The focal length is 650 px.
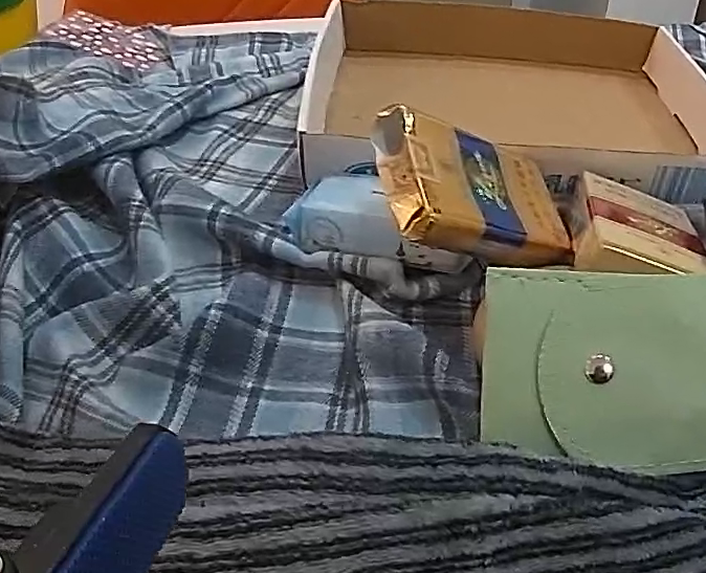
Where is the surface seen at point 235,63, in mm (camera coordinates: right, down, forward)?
(-86, -153, 426)

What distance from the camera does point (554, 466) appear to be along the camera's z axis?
17.2 cm

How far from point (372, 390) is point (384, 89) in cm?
23.2

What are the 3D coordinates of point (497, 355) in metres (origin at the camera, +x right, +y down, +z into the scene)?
(0.047, 0.023, 0.206)

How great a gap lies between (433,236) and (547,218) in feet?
0.218

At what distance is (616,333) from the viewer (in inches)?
7.86

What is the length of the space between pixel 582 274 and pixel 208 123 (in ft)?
0.836

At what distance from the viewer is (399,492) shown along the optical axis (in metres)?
0.156

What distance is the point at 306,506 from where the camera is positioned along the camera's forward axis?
0.151 meters

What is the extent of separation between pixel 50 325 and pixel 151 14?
57.9 centimetres

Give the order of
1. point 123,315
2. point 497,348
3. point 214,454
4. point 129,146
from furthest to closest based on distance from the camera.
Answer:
point 129,146 > point 123,315 > point 497,348 > point 214,454

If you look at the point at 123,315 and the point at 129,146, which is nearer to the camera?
the point at 123,315

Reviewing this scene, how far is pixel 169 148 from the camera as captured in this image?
356mm

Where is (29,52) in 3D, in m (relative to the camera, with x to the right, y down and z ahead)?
(-0.227, -0.152, 0.380)

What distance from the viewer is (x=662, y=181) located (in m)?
0.287

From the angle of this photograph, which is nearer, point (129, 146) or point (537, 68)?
point (129, 146)

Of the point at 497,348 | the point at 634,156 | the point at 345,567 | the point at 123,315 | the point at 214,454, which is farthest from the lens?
the point at 634,156

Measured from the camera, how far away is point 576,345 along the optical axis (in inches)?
7.93

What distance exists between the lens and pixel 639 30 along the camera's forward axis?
1.323 ft

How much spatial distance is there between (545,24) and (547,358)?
30.2 cm

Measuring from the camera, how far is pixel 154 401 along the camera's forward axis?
22.7 cm

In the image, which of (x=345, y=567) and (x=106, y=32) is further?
(x=106, y=32)

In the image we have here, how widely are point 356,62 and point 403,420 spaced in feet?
0.926
